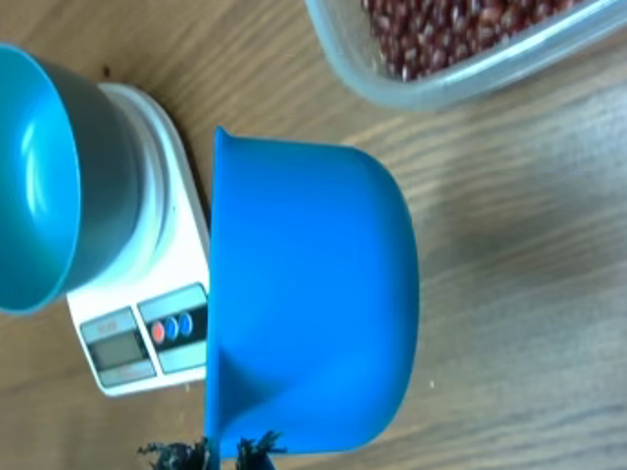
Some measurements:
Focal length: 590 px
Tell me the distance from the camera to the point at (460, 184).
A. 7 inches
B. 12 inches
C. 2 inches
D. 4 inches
B
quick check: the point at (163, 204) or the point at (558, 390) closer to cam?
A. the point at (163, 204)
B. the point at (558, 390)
B
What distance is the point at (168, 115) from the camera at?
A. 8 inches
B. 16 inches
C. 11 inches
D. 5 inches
B
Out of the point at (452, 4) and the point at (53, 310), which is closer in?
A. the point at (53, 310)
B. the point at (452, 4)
B
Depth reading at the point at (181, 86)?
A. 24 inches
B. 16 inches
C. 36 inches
B
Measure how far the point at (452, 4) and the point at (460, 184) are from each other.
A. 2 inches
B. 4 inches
B
